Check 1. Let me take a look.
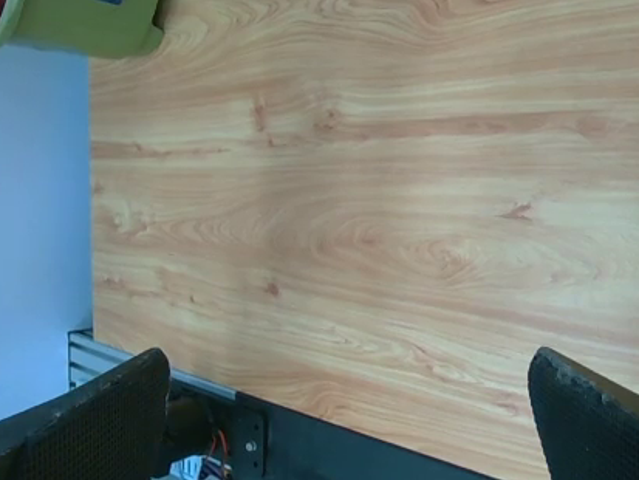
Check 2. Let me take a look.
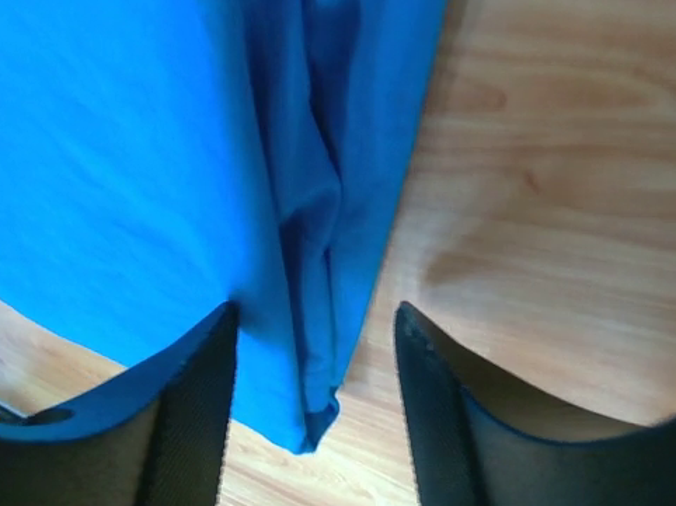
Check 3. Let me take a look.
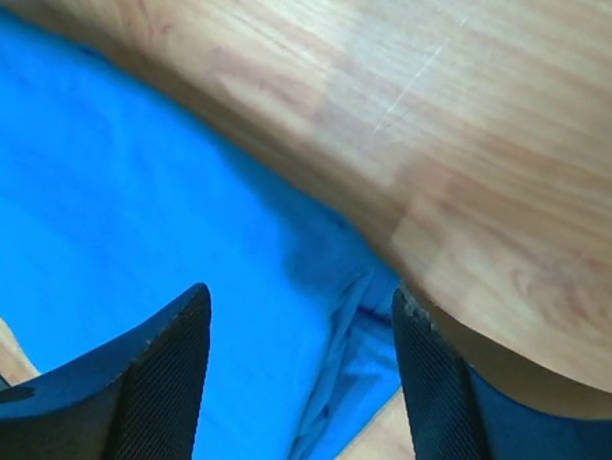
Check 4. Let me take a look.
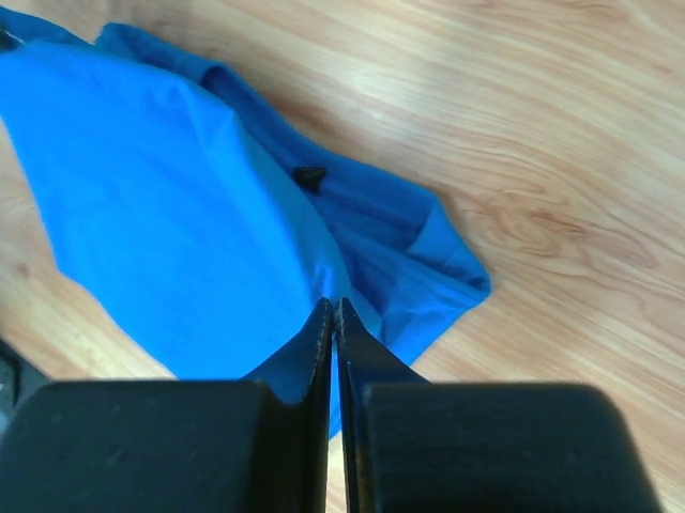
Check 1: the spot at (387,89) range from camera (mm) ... 496
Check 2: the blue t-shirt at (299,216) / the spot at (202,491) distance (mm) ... 65
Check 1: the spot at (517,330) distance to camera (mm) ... 427
